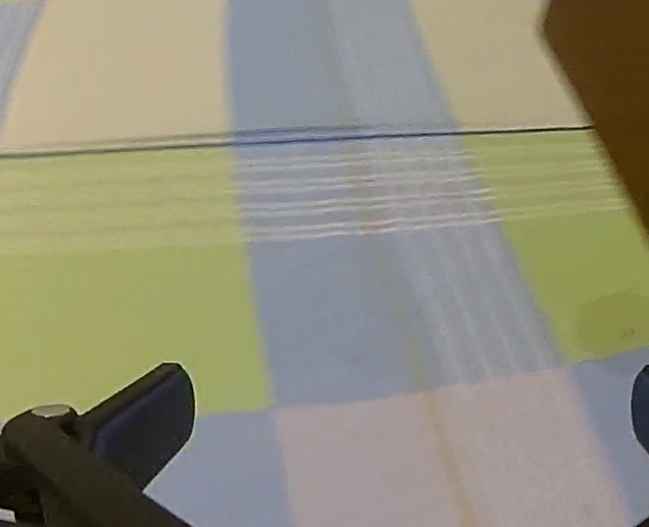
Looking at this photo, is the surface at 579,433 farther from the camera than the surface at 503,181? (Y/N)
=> N.
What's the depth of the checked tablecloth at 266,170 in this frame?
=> 40.1cm.
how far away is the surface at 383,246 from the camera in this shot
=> 37.3cm.
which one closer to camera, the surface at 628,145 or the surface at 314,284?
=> The surface at 314,284.
